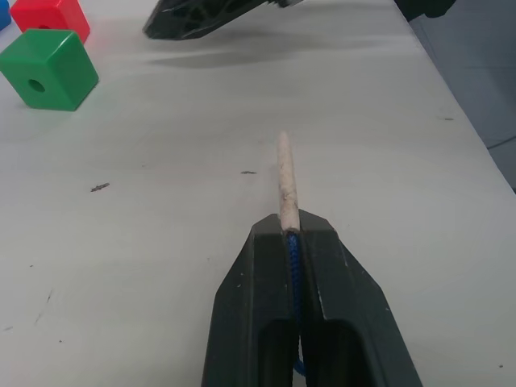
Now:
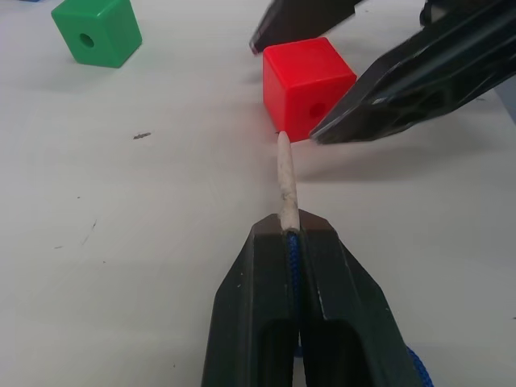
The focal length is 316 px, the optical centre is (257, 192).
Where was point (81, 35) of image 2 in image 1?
[30, 81]
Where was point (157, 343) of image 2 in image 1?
out of view
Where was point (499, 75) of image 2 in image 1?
moved
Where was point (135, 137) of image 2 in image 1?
[92, 189]
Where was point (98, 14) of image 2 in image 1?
[45, 60]
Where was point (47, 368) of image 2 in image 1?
out of view
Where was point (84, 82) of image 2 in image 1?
[37, 129]
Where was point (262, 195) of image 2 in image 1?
[230, 247]
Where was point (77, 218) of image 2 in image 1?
[30, 289]
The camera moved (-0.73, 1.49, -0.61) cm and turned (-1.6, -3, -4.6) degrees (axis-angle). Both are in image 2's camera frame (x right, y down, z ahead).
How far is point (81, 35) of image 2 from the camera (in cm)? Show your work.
In image 1: (30, 81)
Lens distortion: small
Corrected for the turn = (30, 81) rotated by (1.6, 3, 4.6) degrees = (62, 58)
Shift in y = 58 − 35 = 23 px
Pixels from centre = 58 − 192 = -134 px
Depth = (focal length × move down − pixels from centre × move ahead) ÷ shift = (316 × 1.49 − (-134) × (-0.61)) ÷ 23 = (470.84 − 81.74) ÷ 23 = 389.1 ÷ 23 = 16.9 cm
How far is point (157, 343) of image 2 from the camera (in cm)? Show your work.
In image 1: out of view, so can't triangulate
Depth ≈ 9.1 cm
